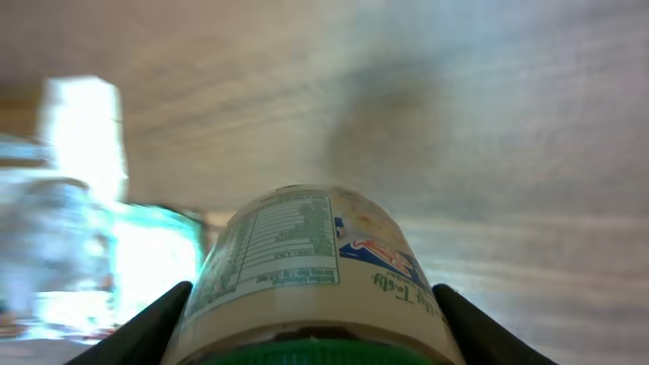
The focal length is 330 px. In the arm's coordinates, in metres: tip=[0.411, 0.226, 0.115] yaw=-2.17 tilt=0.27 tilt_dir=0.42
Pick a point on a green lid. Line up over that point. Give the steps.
Green lid: pixel (332, 349)
Going straight down, the gripper lands at: (366, 182)
Gap right in the image ≈ 0.010 m, ignoring height (the point only appears left of the landing spot because of the viewpoint)
Gap up in the image ≈ 0.017 m, ignoring height (the point only appears below the landing spot because of the viewpoint)
Image right, in the arm's axes = (cos(yaw), sin(yaw)) = (cos(-2.17), sin(-2.17)) = (-0.564, -0.826)
Image up, in the arm's axes = (-sin(yaw), cos(yaw)) = (0.826, -0.564)
Move = gap right · image right + gap up · image up = 0.010 · (-0.564, -0.826) + 0.017 · (0.826, -0.564) = (0.008, -0.018) m
Target = tip + move = (0.411, 0.226) + (0.008, -0.018) = (0.419, 0.208) m
Length of the move = √(0.008² + (-0.018)²) = 0.01970 m
Lined up before moving (within 0.02 m)? 0.01970 < 0.02, so yes
